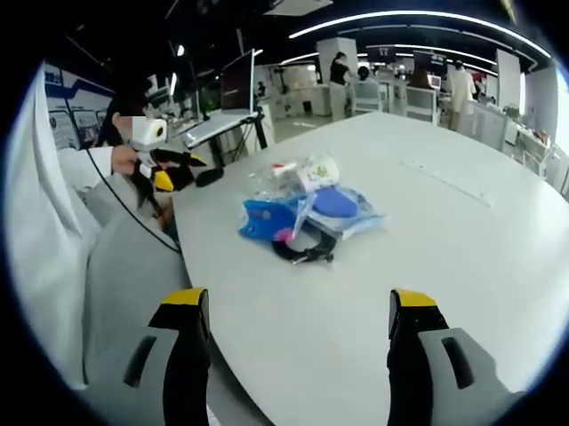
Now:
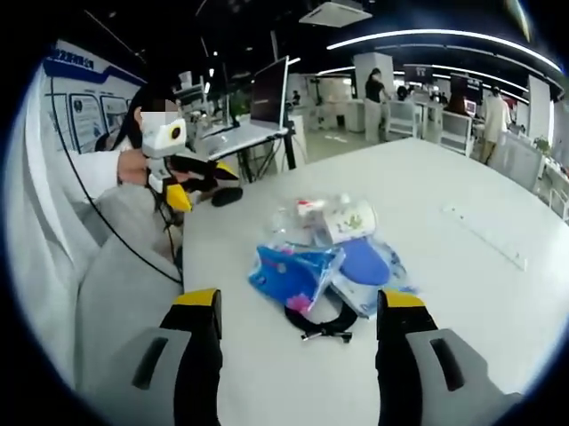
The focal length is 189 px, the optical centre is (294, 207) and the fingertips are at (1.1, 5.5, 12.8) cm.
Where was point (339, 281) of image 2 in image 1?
[314, 215]
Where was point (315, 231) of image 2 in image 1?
[290, 188]
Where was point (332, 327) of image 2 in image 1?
[315, 251]
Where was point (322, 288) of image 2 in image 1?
[301, 220]
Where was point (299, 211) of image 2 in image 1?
[274, 173]
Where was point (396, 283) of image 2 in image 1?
[365, 214]
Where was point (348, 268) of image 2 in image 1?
[321, 206]
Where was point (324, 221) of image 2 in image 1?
[297, 176]
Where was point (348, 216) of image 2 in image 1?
[315, 168]
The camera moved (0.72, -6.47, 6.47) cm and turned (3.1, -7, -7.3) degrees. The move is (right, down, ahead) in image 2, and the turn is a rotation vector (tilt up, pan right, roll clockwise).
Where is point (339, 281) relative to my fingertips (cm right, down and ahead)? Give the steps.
In image 1: (314, 215)
Lens distortion: too large to triangulate
Depth by eye: about 23.9 cm
Right of the camera: about 6.2 cm
Down from the camera: about 10.3 cm
From the fingertips = (right, down, depth) - fingertips = (6.2, 10.3, 23.9) - (1.1, 5.5, 12.8) = (5.1, 4.8, 11.1) cm
Would the fingertips close on that exact spot? no
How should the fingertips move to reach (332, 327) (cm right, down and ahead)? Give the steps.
In image 1: (315, 251)
Lens distortion: too large to triangulate
Depth by eye: about 19.5 cm
Right of the camera: about 4.7 cm
Down from the camera: about 15.0 cm
From the fingertips = (right, down, depth) - fingertips = (4.7, 15.0, 19.5) - (1.1, 5.5, 12.8) = (3.6, 9.5, 6.7) cm
Would the fingertips close on that exact spot? no
